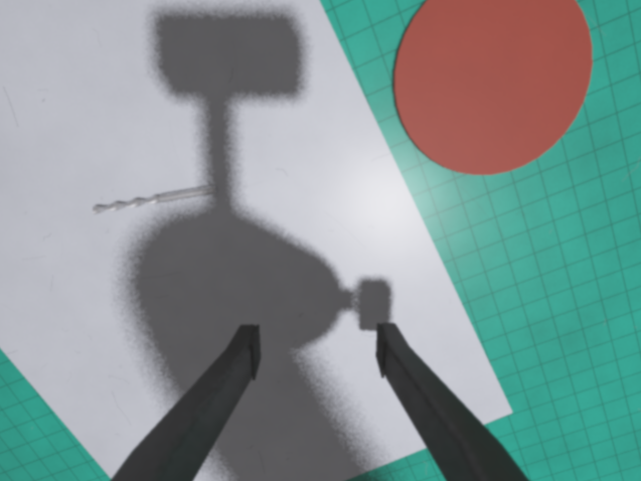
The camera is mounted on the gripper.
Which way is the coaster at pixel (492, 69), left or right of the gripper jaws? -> Right
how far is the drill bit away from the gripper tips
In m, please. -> 0.114 meters
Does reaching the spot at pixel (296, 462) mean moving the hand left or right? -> Left
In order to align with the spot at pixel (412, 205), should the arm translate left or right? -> Right
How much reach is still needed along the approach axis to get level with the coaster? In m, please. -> 0.018 meters
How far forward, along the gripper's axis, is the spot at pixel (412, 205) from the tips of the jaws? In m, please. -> 0.022 meters
